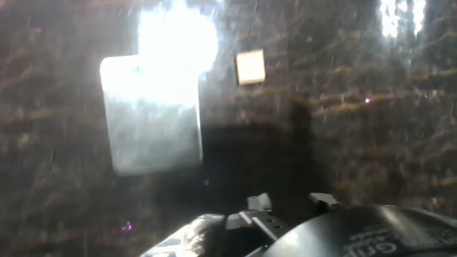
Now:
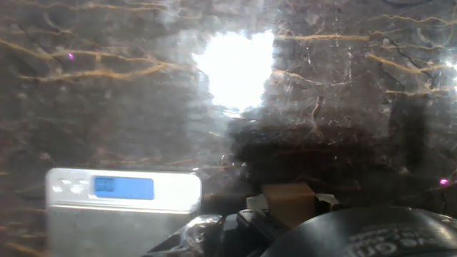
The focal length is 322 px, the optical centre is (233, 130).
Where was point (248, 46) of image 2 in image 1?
out of view
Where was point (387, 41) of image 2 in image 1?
out of view
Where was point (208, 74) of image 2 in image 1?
out of view
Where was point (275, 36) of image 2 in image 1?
out of view
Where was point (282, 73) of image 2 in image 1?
out of view
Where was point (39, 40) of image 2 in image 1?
out of view
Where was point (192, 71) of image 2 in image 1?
out of view
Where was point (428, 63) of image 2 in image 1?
out of view
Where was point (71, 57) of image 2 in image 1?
out of view
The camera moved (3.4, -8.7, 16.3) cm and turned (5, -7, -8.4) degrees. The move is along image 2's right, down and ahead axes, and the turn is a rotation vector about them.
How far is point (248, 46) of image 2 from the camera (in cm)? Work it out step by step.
Same point in image 1: out of view, so can't triangulate
Depth by eye ≈ 22.5 cm
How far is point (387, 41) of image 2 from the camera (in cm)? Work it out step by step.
Same point in image 1: out of view, so can't triangulate
Depth by eye ≈ 22.3 cm
